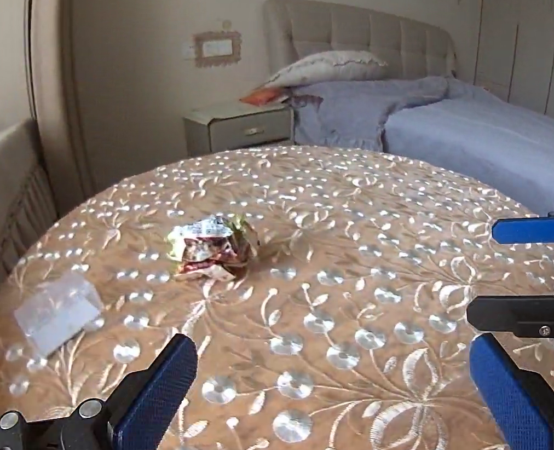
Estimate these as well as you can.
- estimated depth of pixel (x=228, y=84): 178.4 centimeters
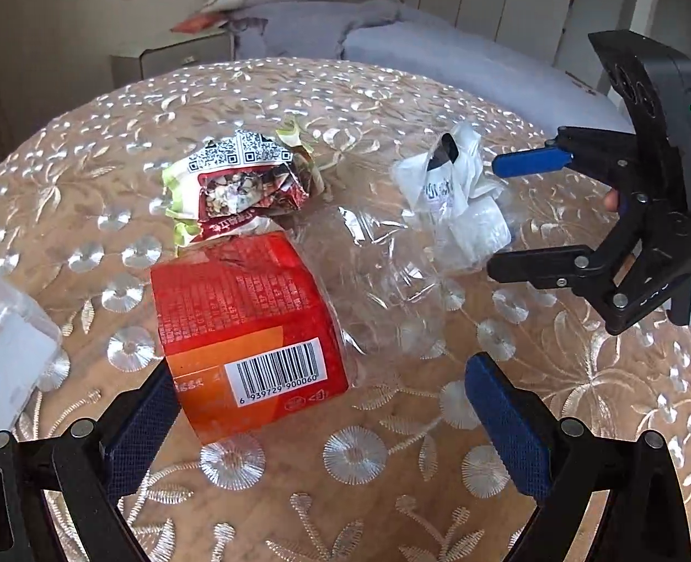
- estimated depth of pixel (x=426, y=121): 34.1 centimeters
